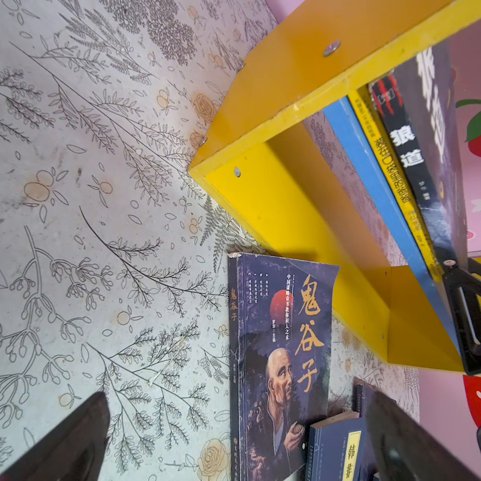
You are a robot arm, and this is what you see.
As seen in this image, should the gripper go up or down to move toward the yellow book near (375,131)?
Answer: up
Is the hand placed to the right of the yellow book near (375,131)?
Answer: No.
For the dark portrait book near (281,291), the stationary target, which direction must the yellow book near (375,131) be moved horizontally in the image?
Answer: left
